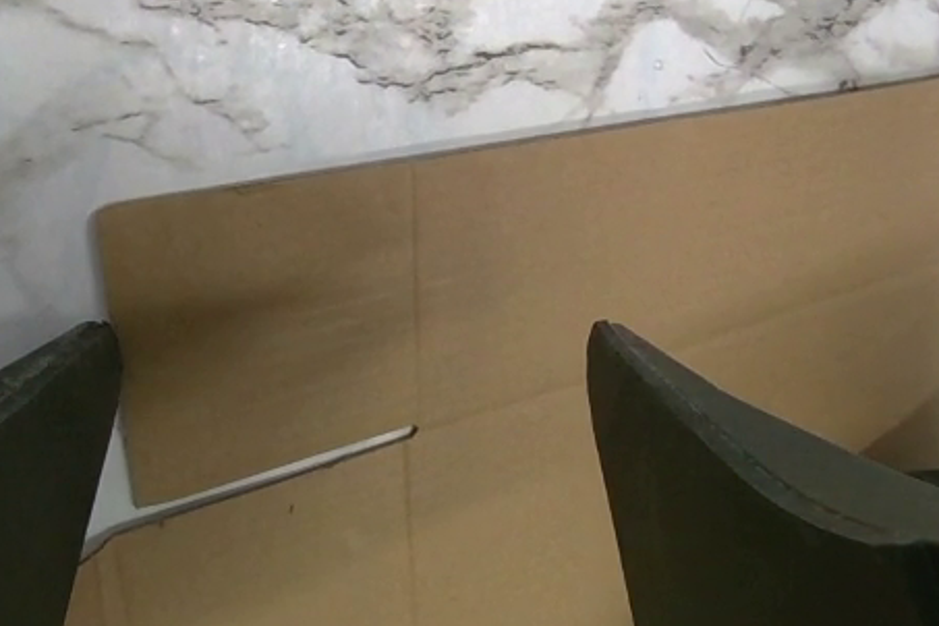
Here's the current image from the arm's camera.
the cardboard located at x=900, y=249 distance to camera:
10 inches
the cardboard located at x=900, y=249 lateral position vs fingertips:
right: 6 inches
